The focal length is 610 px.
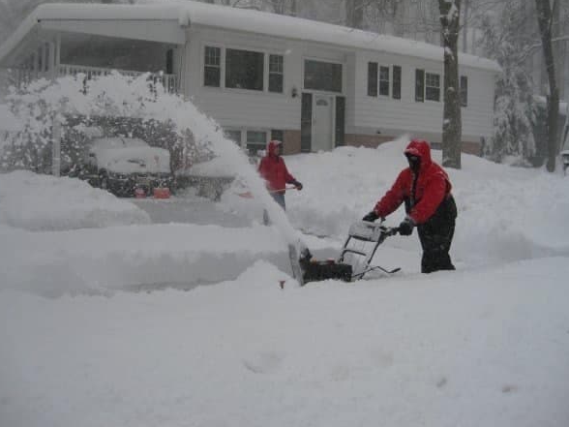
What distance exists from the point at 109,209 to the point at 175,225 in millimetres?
2405

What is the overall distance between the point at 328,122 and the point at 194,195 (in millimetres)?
7627

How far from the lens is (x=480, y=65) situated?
2615 cm

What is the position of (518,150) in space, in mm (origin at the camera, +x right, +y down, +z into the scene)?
(12993, -3498, 34021)

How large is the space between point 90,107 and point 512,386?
1520 cm

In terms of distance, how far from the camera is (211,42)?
1936cm

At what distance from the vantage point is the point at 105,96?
45.7 feet

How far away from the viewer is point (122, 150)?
15.1 metres

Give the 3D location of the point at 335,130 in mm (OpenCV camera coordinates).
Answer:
(1898, -3111, 22862)

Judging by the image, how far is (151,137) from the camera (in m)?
18.1

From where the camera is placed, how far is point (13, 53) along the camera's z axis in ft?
65.1

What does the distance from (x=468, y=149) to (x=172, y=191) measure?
50.9 feet

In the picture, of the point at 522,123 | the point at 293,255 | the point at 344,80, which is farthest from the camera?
the point at 522,123

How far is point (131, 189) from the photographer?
15.4 m

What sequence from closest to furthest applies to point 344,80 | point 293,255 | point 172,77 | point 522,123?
point 293,255 → point 172,77 → point 344,80 → point 522,123

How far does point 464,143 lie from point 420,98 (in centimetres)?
386

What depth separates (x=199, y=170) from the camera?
17.0 meters

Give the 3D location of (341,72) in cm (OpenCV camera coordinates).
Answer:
(211, -527, 2282)

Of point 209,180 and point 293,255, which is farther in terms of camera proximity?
point 209,180

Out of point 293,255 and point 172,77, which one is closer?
point 293,255

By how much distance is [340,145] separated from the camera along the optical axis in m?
22.8

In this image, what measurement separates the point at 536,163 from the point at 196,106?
2559cm

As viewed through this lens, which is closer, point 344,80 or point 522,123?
point 344,80
